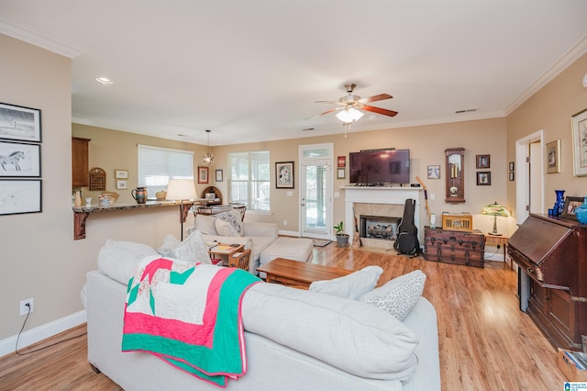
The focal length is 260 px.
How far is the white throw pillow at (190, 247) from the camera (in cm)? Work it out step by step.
Opposite edges: (173, 254), (209, 254)
Physical span ≈ 26.7 cm
Apparent span = 209 − 173 = 36 px
Depth = focal length × physical span / apparent span = 260 × 26.7 / 36 = 192.8 cm
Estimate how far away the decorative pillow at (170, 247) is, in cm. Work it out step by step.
Opposite edges: (174, 236), (162, 256)
Physical span ≈ 16.9 cm
Apparent span = √((174 − 162)² + (256 − 236)²) = 23 px
Depth = focal length × physical span / apparent span = 260 × 16.9 / 23 = 191.0 cm
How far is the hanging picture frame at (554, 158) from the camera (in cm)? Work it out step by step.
Opposite edges: (553, 140), (553, 173)
Physical span ≈ 36.0 cm
Apparent span = 173 − 140 = 33 px
Depth = focal length × physical span / apparent span = 260 × 36.0 / 33 = 283.6 cm
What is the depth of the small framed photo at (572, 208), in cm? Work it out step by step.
Opposite edges: (576, 196), (570, 219)
Physical span ≈ 21.7 cm
Apparent span = √((576 − 570)² + (219 − 196)²) = 24 px
Depth = focal length × physical span / apparent span = 260 × 21.7 / 24 = 235.1 cm
